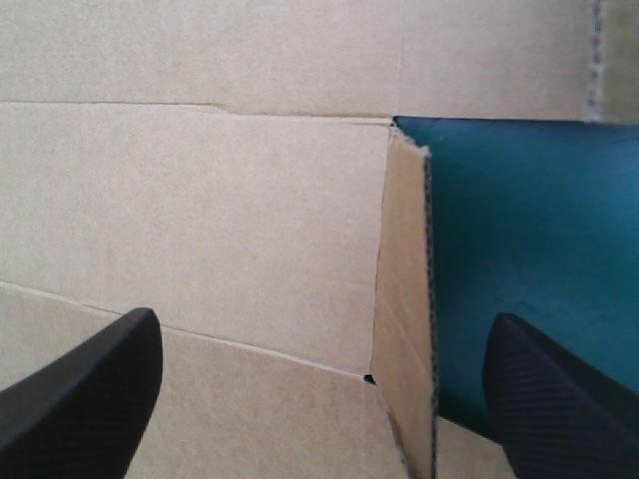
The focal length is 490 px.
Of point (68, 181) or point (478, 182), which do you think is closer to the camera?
point (478, 182)

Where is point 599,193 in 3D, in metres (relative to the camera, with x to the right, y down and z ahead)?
(0.089, -0.007, 0.158)

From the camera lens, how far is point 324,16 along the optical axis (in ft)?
0.622

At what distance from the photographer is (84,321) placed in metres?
0.282

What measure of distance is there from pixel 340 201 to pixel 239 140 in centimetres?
5.4

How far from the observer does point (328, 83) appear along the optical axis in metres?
0.193

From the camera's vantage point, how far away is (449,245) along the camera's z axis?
0.182 m

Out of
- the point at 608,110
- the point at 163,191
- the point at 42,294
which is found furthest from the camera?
the point at 42,294

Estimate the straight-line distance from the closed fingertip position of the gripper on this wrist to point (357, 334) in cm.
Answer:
8.6

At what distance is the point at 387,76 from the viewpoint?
0.182 meters

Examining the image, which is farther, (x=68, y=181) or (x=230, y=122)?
(x=68, y=181)

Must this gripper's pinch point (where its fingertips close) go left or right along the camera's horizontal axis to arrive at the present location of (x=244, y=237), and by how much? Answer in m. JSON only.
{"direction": "left", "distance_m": 0.035}

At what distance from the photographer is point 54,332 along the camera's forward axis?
29.6 cm

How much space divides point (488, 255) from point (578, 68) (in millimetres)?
67

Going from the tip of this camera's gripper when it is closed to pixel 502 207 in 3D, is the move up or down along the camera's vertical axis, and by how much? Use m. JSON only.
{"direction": "up", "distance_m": 0.035}

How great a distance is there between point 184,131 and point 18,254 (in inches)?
5.86

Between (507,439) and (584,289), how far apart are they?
0.076m

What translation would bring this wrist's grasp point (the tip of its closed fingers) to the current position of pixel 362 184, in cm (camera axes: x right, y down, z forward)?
(1.6, -4.5, 7.1)

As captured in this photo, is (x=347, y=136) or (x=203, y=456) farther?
(x=203, y=456)

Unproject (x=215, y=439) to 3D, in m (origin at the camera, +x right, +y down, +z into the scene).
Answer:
(-0.053, 0.114, 0.254)

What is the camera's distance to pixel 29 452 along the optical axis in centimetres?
7.0

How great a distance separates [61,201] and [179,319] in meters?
0.096

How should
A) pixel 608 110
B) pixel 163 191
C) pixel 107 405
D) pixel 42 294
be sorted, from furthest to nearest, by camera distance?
pixel 42 294
pixel 163 191
pixel 608 110
pixel 107 405

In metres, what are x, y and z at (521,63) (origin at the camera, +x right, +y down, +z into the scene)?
(0.067, -0.050, 0.162)

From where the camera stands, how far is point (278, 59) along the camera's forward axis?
201mm

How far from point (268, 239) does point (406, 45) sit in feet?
0.321

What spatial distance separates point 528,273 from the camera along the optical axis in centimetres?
17.1
